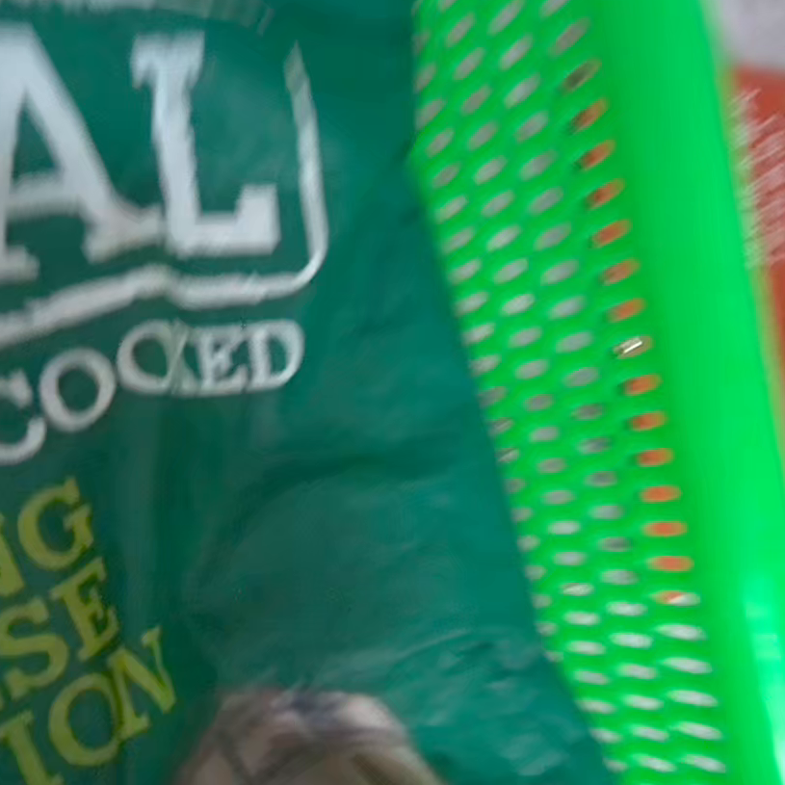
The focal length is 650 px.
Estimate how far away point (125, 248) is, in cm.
10.9
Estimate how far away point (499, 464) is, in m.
0.151
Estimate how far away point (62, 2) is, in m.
0.104
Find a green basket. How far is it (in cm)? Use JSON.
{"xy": [575, 161], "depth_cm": 12.3}
